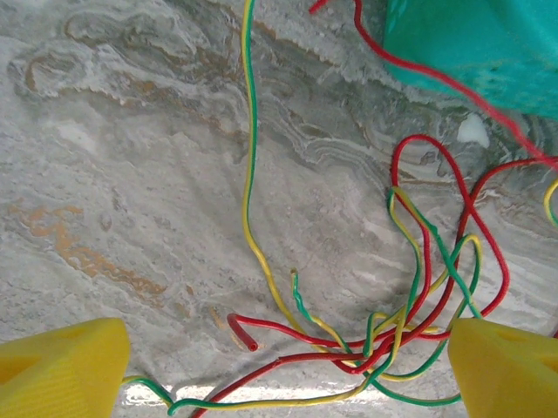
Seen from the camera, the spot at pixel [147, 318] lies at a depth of 15.1 centimetres.
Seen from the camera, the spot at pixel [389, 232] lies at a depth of 17.9 centimetres.
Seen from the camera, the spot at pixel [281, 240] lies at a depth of 16.6 centimetres.
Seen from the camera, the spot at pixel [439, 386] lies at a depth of 18.6 centimetres.
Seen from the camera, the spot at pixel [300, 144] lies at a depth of 16.8 centimetres.
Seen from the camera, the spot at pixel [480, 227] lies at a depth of 19.2 centimetres.
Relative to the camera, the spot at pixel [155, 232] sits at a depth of 15.2 centimetres.
